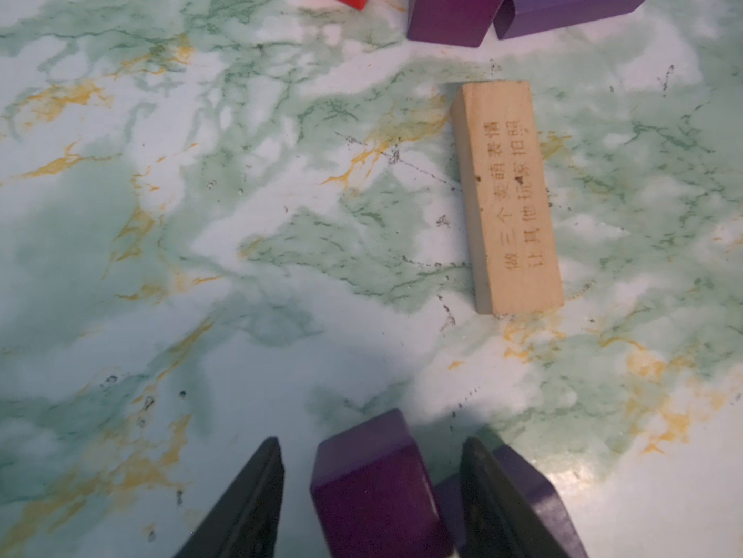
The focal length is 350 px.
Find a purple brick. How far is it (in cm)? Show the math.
Pixel: (377, 502)
Edge pixels: (321, 524), (431, 485)
Span in pixels = sqrt((431 - 321)^2 + (524 - 485)^2) = 117 px
Real span: about 2.9 cm
Distance = focal length * real span / span in pixels = 350 * 2.9 / 117 = 8.7 cm
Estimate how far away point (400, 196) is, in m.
0.13
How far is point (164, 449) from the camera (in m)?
0.12
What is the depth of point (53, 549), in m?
0.11
